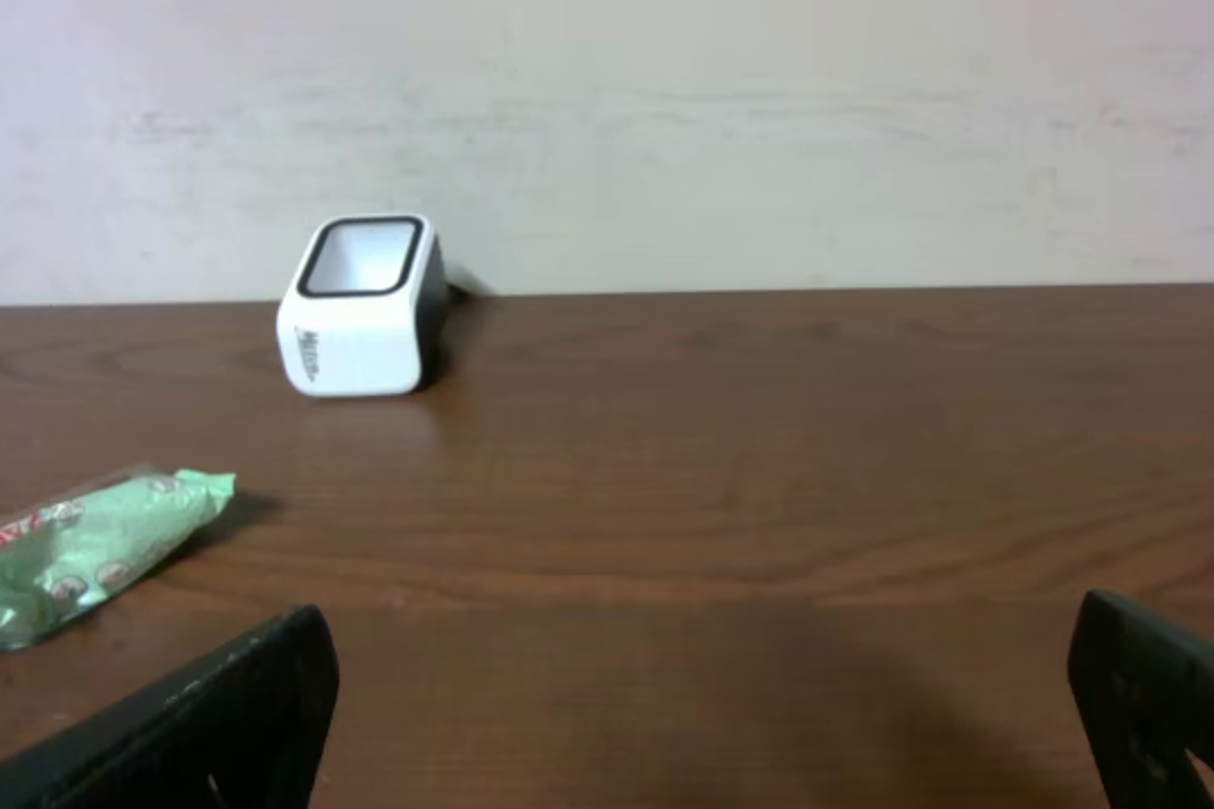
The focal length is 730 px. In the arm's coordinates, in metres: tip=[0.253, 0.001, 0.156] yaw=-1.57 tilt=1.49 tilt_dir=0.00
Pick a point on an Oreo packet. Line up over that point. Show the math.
Oreo packet: at (79, 547)
Going straight down, the gripper lands: below the image
Gap right in the image ≈ -0.276 m
Gap up in the image ≈ 0.178 m
Image right, in the arm's axes = (cos(yaw), sin(yaw)) = (cos(-1.57), sin(-1.57)) = (0.001, -1.000)
Image up, in the arm's axes = (-sin(yaw), cos(yaw)) = (1.000, 0.001)
Move = gap right * image right + gap up * image up = -0.276 * (0.001, -1.000) + 0.178 * (1.000, 0.001) = (0.178, 0.276) m
Target = tip + move = (0.253, 0.001) + (0.178, 0.276) = (0.431, 0.277) m
Length of the move = sqrt(0.178^2 + 0.276^2) = 0.328 m
Lined up to begin with (within 0.02 m)? 0.328 >= 0.02, so no
